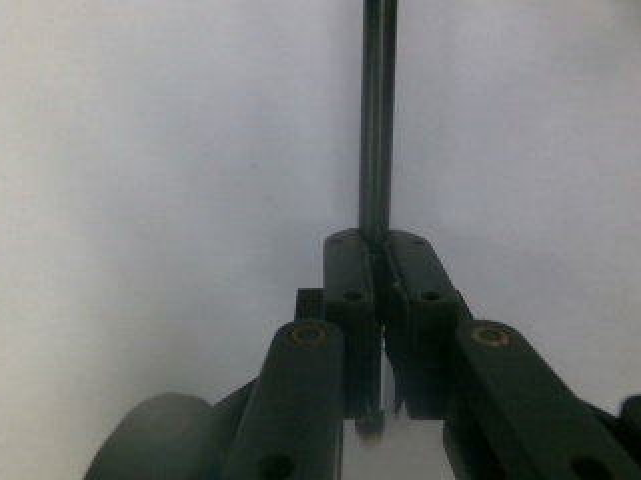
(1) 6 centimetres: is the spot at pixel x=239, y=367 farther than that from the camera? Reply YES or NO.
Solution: YES
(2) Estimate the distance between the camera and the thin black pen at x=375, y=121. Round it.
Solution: approx. 8 centimetres
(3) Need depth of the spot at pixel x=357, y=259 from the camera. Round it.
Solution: approx. 9 centimetres
